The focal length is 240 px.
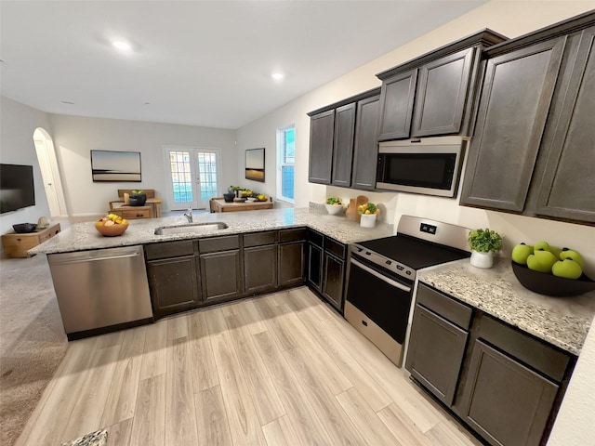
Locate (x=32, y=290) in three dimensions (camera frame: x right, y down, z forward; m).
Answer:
(-3.22, 0.82, 2.94)

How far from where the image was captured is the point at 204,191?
26.0 feet

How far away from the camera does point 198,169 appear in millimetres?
7688

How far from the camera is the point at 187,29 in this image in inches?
83.2

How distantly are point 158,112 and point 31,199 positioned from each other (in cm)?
293

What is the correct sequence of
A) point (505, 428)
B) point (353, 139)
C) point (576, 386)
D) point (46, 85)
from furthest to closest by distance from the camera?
point (46, 85) > point (353, 139) > point (505, 428) > point (576, 386)

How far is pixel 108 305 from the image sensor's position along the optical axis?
6.97ft

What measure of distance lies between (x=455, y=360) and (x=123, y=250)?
8.31ft

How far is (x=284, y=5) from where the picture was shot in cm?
177

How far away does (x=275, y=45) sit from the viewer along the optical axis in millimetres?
2342

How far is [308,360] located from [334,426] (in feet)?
1.68

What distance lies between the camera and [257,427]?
1.46 metres

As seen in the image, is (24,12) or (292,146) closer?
(24,12)

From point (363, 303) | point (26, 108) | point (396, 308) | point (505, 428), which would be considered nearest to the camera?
point (505, 428)

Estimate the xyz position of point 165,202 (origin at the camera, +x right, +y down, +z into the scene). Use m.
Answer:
(-4.00, -0.63, 7.32)

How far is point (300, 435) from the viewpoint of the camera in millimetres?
1421

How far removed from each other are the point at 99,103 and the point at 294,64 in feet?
14.1

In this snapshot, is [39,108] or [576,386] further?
[39,108]

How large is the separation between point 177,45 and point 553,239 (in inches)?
135

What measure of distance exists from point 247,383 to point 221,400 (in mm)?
198

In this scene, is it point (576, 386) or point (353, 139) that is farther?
point (353, 139)

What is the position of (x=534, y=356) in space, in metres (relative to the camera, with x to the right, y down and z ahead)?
(1.04, 0.59, 1.07)

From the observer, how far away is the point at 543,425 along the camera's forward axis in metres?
1.05
